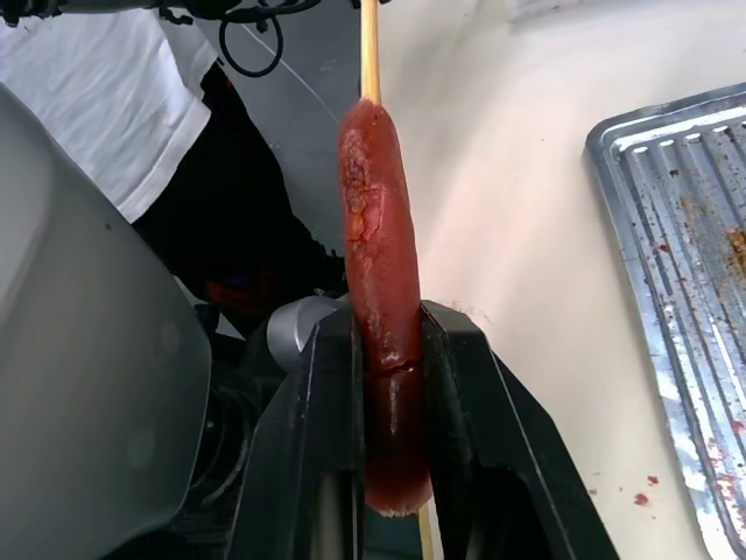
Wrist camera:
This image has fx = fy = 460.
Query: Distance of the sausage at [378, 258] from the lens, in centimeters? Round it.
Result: 8 cm.
